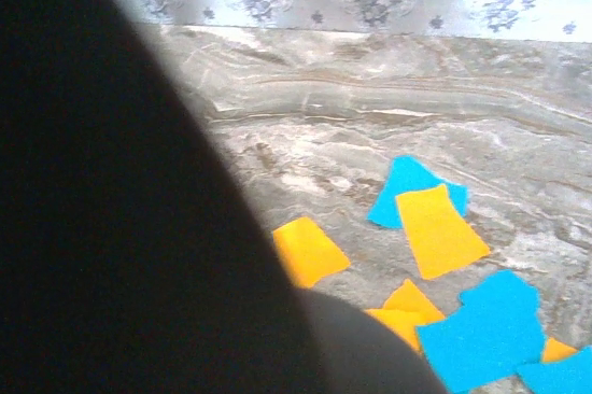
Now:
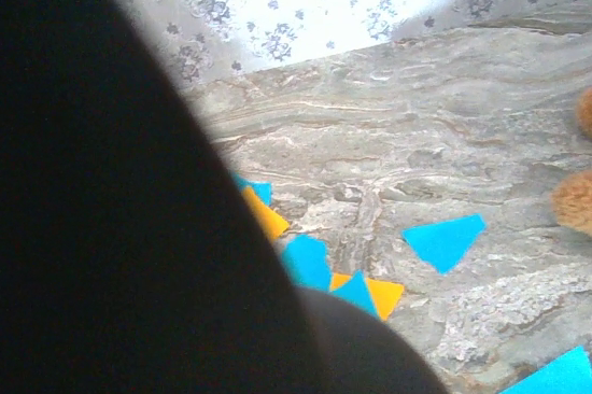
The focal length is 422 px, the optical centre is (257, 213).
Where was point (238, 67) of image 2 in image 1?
[438, 25]
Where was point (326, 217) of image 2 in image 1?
[541, 257]
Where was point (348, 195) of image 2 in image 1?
[574, 236]
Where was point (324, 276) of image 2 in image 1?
[535, 337]
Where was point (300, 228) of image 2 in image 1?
[504, 260]
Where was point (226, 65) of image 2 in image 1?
[425, 18]
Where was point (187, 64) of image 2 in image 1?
[379, 3]
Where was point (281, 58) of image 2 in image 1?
[496, 28]
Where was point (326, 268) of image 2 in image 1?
[538, 326]
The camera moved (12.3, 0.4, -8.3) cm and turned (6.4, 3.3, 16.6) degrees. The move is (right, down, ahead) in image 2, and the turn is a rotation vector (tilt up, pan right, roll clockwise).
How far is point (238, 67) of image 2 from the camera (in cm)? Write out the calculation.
In image 1: (438, 25)
Lens distortion: small
Corrected for the turn = (438, 25) rotated by (-6.4, -3.3, -16.6) degrees = (352, 44)
Parallax in x = 352 − 238 = 114 px
Pixels from centre = 352 − 257 = 95 px
Depth = (focal length × move right − pixels from centre × move ahead) ÷ parallax = (422 × 12.3 − 95 × (-8.3)) ÷ 114 = (5190.6 − (-788.5)) ÷ 114 = 5979.1 ÷ 114 = 52.4 cm
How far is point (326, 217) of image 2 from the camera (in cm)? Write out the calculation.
In image 1: (541, 257)
Lens distortion: small
Corrected for the turn = (541, 257) rotated by (-6.4, -3.3, -16.6) degrees = (516, 224)
Parallax in x = 516 − 326 = 190 px
Pixels from centre = 516 − 257 = 259 px
Depth = (focal length × move right − pixels from centre × move ahead) ÷ parallax = (422 × 12.3 − 259 × (-8.3)) ÷ 190 = (5190.6 − (-2149.7)) ÷ 190 = 7340.3 ÷ 190 = 38.6 cm
